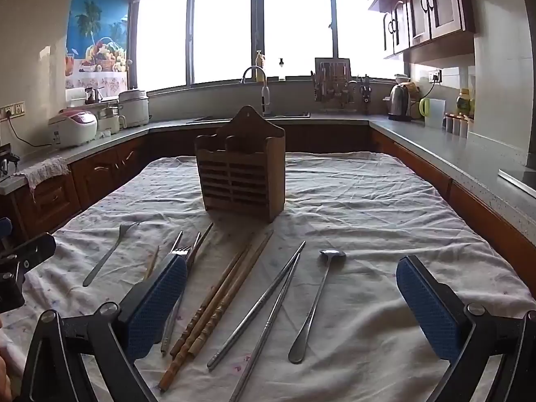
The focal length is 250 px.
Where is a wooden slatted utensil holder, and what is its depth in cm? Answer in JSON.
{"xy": [240, 161], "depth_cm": 39.5}
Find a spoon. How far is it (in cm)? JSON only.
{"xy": [297, 353], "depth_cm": 18.3}
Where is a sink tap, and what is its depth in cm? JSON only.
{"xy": [265, 89], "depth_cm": 177.0}
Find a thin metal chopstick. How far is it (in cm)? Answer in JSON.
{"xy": [263, 299], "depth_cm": 24.8}
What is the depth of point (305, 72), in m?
2.000
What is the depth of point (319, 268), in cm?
29.8
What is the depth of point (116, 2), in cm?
151.4
